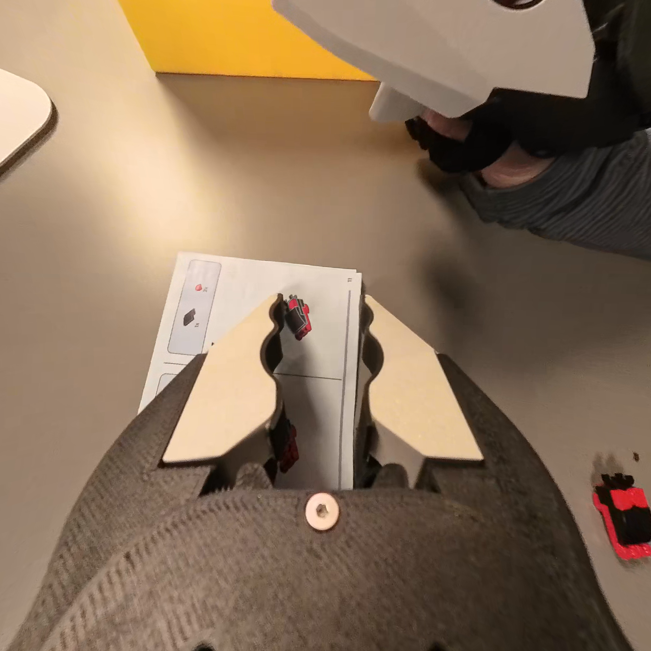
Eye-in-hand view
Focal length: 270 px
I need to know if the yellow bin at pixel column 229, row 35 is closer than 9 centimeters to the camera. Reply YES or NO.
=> NO.
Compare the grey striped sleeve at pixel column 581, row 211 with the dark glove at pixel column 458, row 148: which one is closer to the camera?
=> The dark glove is closest.
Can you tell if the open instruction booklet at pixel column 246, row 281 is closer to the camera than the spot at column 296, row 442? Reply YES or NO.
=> NO.
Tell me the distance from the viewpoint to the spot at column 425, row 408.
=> Around 7.5 centimeters.
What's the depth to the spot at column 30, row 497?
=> Somewhere near 11.5 centimeters.
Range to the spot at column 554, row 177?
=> Depth: 14.6 centimeters.
